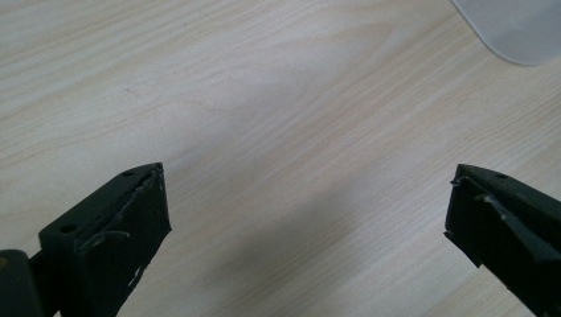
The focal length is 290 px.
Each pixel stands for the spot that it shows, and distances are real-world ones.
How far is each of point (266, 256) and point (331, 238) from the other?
3.2cm

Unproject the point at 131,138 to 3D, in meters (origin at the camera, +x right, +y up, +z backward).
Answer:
(-0.073, 0.010, -0.140)

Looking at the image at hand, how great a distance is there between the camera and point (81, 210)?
0.06m

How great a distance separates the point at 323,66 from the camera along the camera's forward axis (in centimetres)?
15.7

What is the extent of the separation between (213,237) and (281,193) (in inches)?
1.48

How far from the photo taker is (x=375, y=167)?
0.15 m

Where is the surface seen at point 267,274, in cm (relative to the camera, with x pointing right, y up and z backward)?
(-0.6, -5.3, -13.2)

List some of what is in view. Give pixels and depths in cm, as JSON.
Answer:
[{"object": "box", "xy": [523, 27], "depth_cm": 17.3}]

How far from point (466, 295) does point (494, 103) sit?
104mm

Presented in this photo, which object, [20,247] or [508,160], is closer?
[20,247]

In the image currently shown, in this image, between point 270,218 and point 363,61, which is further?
point 363,61

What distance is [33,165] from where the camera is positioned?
134 millimetres

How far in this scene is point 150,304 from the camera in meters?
0.13

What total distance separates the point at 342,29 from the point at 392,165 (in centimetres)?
8.2

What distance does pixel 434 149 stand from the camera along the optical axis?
151mm

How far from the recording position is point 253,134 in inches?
5.73

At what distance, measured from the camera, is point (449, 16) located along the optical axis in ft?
0.56
